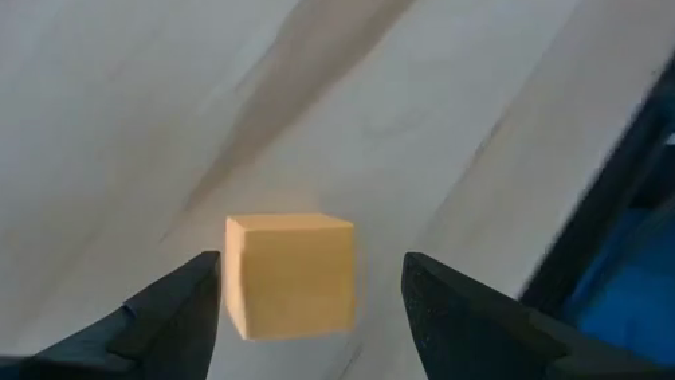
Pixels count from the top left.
Operator: What side-to-side motion aligns the claw with the orange-yellow cube near 290,275 in millimeters?
Robot: 7 to the left
